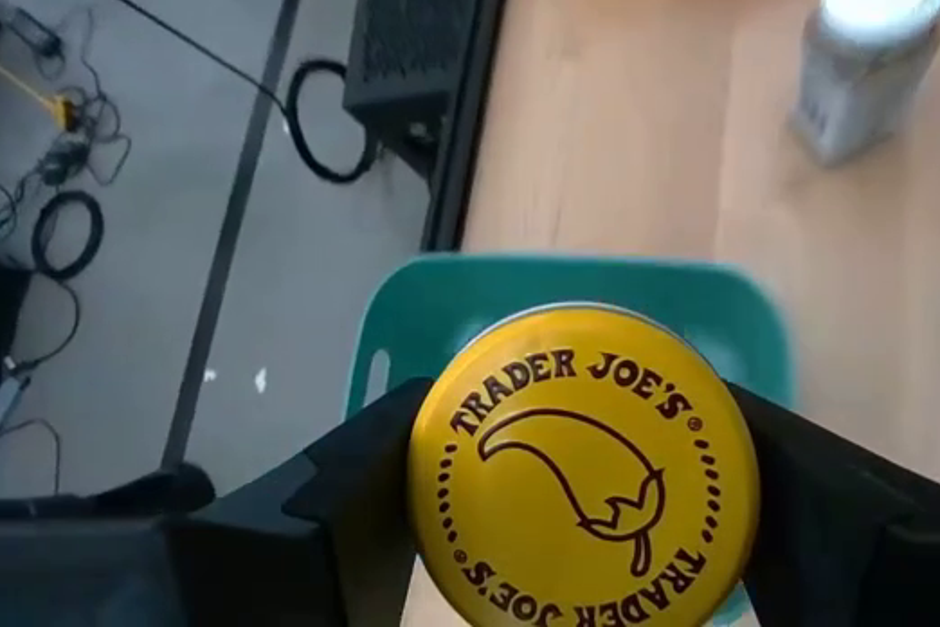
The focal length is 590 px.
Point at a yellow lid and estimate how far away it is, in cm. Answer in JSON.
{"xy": [586, 480], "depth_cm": 7.3}
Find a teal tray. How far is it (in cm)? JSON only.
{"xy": [452, 292], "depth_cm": 31.5}
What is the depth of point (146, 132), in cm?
185.2
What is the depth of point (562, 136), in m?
0.375
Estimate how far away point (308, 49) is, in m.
1.684
